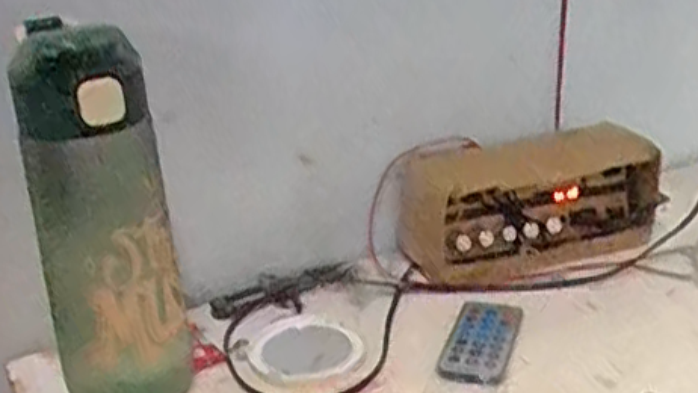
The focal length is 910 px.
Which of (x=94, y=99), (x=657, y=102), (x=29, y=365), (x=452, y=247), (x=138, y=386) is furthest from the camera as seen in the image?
(x=657, y=102)

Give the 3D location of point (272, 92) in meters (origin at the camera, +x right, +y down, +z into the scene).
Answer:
(-0.053, -0.072, 0.633)

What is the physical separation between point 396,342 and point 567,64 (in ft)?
0.947

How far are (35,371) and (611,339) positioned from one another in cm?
36.1

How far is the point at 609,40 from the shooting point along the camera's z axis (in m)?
0.741

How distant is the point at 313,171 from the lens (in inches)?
25.81

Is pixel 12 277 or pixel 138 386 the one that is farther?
pixel 12 277

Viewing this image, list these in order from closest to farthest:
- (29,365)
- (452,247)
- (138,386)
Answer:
(138,386) < (29,365) < (452,247)

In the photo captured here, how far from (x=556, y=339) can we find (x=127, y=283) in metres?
0.267

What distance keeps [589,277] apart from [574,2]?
0.218 metres

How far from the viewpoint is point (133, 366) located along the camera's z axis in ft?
1.624

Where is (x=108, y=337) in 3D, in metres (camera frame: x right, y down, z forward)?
(-0.126, 0.074, 0.470)

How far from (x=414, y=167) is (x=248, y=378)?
0.215 metres

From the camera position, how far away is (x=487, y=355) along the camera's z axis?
548 mm

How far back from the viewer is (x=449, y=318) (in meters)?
0.590

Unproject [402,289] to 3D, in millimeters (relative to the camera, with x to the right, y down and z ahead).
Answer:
(37, 65, 632)

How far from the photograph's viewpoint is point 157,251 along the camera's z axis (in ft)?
1.588

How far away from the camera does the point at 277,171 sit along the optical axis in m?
0.643

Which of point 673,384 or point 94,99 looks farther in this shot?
point 673,384

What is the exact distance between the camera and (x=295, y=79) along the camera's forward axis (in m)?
0.640

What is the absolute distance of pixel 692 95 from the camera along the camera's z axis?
2.604 feet

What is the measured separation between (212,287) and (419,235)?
15.4cm

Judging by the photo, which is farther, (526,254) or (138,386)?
(526,254)
